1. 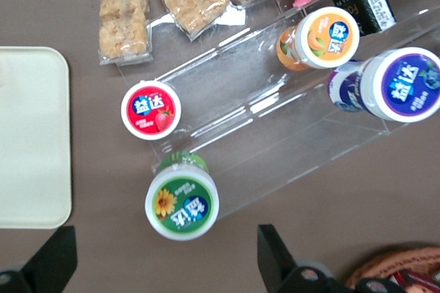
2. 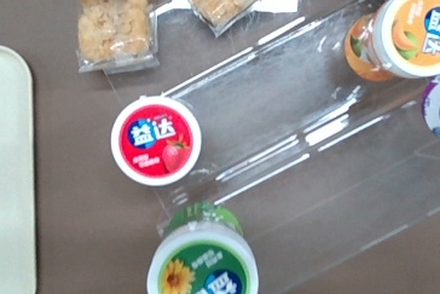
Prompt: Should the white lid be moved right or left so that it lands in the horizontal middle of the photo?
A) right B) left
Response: A) right

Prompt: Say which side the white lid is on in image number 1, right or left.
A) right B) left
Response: B) left

